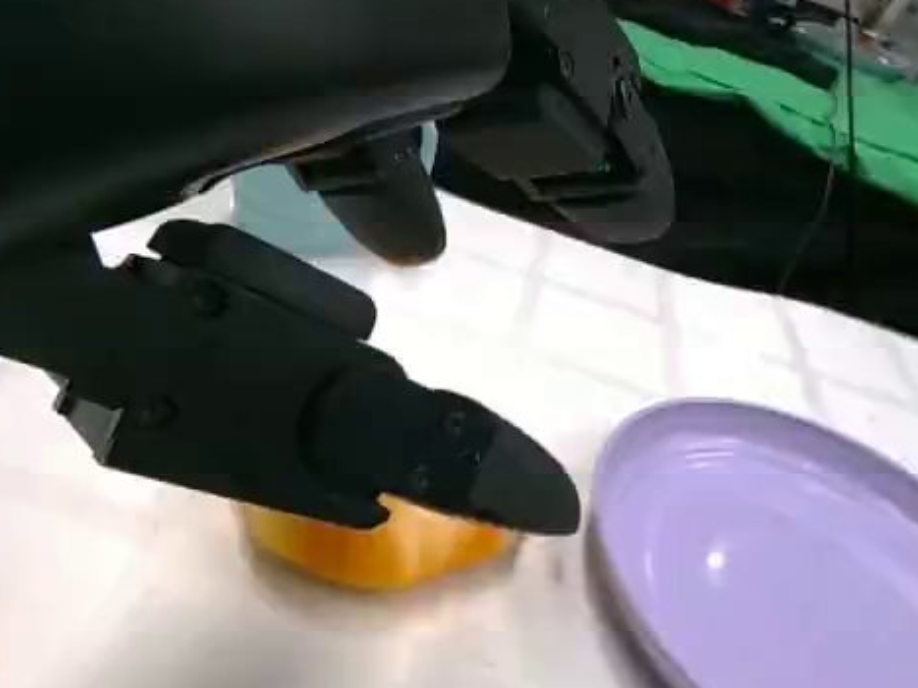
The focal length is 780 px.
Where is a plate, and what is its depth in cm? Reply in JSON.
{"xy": [828, 598], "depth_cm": 30.8}
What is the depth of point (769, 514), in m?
0.340
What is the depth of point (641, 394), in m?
0.406
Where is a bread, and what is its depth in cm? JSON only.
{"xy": [376, 547], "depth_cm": 23.7}
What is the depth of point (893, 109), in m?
1.060
